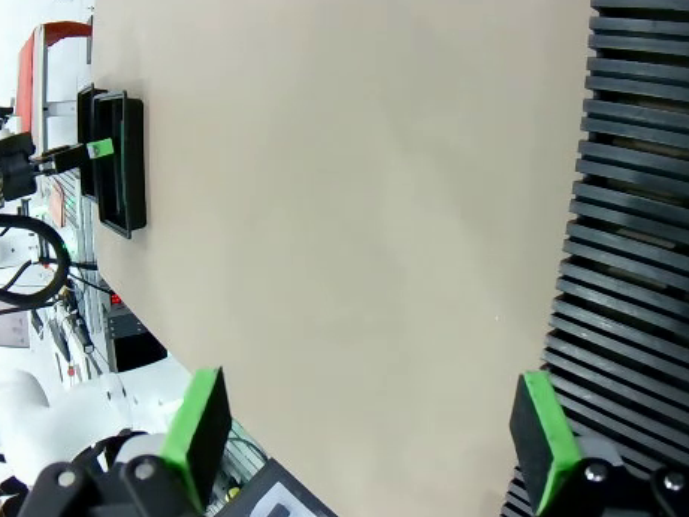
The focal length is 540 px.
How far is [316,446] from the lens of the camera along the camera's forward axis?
0.416m

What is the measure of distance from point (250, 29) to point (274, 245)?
7.01 inches

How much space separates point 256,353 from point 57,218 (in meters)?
1.996

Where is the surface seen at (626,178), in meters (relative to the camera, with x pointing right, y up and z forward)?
(0.102, 0.028, 0.174)

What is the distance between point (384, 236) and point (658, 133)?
180 mm

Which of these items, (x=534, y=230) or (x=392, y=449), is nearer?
(x=534, y=230)

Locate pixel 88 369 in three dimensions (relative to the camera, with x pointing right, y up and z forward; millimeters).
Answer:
(-985, -436, 1882)

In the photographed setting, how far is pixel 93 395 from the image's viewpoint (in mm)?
850

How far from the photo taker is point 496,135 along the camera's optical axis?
0.244 metres

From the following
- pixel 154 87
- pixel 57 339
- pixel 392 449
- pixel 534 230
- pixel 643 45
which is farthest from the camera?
pixel 57 339

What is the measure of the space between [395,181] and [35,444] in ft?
2.477

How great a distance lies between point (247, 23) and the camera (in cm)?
40.8

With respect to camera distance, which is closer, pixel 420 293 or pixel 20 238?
pixel 420 293

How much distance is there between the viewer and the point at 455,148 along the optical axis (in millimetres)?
266

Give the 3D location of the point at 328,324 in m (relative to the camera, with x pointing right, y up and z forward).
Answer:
(-0.012, -0.047, 0.376)

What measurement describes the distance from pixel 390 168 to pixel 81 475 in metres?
0.246

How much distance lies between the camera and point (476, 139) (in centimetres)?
25.4

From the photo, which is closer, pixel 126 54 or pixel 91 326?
pixel 126 54

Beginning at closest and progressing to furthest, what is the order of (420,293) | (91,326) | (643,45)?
(643,45), (420,293), (91,326)

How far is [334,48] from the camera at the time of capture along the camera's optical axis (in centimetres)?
32.8

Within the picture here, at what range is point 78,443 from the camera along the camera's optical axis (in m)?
0.778

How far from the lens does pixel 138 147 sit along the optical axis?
640mm

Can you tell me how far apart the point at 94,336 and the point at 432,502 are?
6.257 ft
